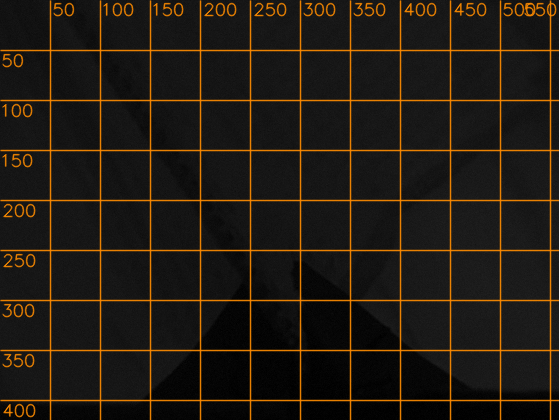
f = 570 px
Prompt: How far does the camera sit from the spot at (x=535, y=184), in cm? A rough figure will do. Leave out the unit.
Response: 22

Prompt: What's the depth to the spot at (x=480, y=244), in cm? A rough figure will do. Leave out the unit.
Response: 22

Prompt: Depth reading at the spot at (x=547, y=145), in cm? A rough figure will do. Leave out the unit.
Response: 22

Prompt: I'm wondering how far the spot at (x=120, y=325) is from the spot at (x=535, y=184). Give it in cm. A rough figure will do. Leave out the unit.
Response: 17

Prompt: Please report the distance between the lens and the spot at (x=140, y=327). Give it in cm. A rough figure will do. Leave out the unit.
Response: 22

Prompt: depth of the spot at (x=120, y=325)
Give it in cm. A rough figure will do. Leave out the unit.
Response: 22

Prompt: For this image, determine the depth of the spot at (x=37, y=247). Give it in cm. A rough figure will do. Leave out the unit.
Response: 21

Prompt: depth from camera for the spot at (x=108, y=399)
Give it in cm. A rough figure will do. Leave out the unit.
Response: 22

